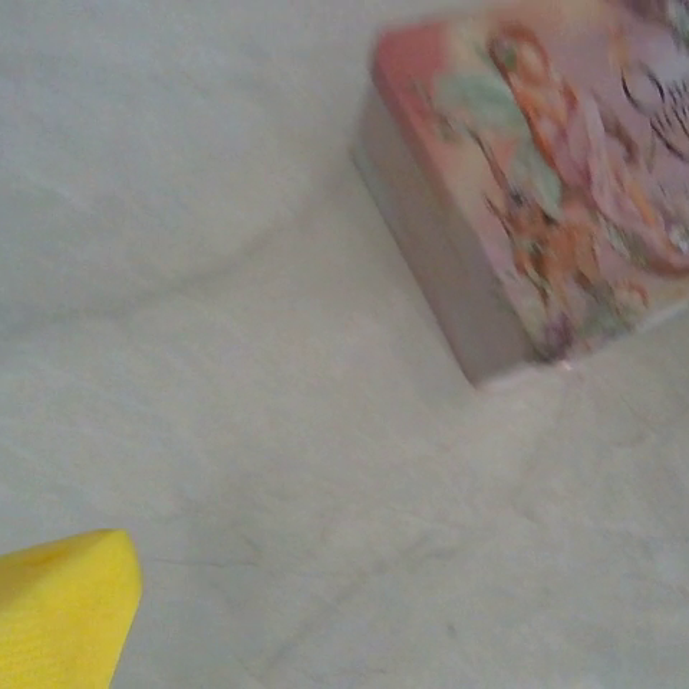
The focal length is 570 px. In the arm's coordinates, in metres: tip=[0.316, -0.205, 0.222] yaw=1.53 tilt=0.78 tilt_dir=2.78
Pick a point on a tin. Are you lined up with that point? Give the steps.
Tin: pixel (597, 216)
Going straight down, the gripper lands at: (297, 524)
Gap right in the image ≈ 0.125 m
Gap up in the image ≈ 0.141 m
Image right, in the arm's axes = (cos(yaw), sin(yaw)) = (cos(1.53), sin(1.53)) = (0.041, 0.999)
Image up, in the arm's axes = (-sin(yaw), cos(yaw)) = (-0.999, 0.041)
Move = gap right * image right + gap up * image up = 0.125 * (0.041, 0.999) + 0.141 * (-0.999, 0.041) = (-0.136, 0.131) m
New position = tip + move = (0.316, -0.205) + (-0.136, 0.131) = (0.180, -0.074) m
Distance to move = sqrt((-0.136)^2 + 0.131^2) = 0.189 m
Lined up (within 0.02 m)? 0.189 >= 0.02, so no
